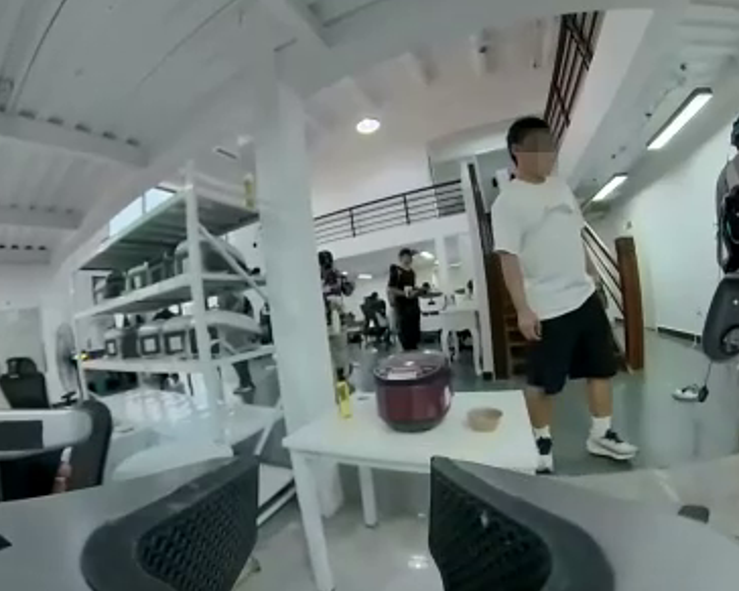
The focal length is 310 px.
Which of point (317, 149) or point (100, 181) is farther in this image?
point (317, 149)

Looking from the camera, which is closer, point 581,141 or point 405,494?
point 405,494

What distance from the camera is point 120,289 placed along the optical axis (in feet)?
5.90

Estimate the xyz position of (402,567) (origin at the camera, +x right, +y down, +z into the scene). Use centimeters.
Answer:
(17.8, 119.3, 107.6)

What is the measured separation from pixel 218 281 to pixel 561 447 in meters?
2.21

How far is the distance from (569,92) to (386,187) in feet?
16.11

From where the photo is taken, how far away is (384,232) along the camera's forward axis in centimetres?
751.4

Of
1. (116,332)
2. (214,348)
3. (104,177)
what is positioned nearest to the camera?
(214,348)

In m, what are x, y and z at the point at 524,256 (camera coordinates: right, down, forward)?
(0.736, -0.186, 1.394)

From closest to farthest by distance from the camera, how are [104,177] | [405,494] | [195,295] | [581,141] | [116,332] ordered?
[195,295] < [405,494] < [116,332] < [104,177] < [581,141]

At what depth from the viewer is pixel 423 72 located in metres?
6.20

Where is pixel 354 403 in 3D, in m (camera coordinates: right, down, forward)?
(-0.063, 0.487, 1.337)

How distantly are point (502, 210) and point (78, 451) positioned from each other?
1588 millimetres

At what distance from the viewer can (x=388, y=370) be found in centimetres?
96.8

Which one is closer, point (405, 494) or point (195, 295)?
point (195, 295)

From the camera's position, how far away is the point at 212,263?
144.5cm

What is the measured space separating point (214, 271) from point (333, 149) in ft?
23.96

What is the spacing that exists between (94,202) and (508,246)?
415.5cm

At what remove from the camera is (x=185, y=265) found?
57.55 inches

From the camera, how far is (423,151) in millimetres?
7237

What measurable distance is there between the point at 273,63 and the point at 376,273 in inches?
251.76

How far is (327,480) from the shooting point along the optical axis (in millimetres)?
1494

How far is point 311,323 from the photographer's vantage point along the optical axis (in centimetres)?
166.7
